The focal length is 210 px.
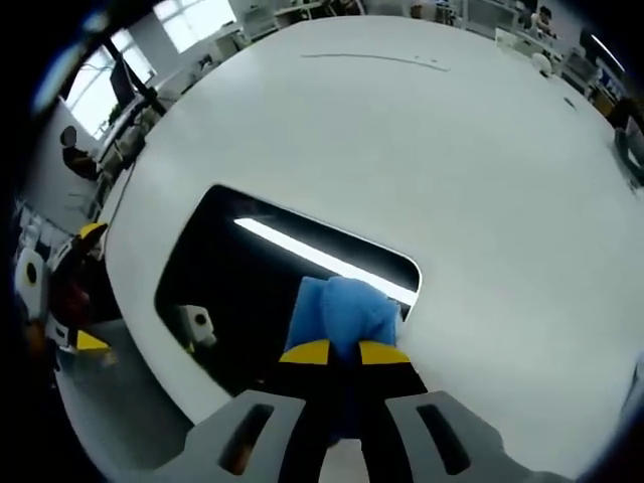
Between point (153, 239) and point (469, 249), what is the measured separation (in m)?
0.354

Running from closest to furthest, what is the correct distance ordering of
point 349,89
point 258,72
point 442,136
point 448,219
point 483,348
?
1. point 483,348
2. point 448,219
3. point 442,136
4. point 349,89
5. point 258,72

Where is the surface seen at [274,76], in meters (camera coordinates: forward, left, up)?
(0.295, 0.115, 0.321)

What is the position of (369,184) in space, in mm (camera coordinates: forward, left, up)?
(171, -30, 51)

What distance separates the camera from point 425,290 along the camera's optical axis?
13.5cm

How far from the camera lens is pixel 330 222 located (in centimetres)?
16.5

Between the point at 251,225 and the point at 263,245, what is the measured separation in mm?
24

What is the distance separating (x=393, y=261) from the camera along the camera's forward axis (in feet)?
0.460

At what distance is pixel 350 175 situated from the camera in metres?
0.178

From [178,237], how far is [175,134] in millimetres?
299

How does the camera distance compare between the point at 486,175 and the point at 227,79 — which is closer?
the point at 486,175

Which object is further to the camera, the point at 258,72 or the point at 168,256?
the point at 258,72

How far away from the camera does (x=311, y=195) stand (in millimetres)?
178

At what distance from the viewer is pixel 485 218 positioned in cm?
14.3

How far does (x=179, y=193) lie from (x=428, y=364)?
1.082 ft

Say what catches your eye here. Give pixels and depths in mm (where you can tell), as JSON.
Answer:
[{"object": "ceiling light strip", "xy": [322, 259], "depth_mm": 151}, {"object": "folded blue cloth", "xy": [342, 311], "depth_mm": 107}, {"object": "dark rectangular mirror", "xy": [231, 262]}]

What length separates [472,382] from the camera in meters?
0.105

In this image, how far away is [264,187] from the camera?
19.2 centimetres
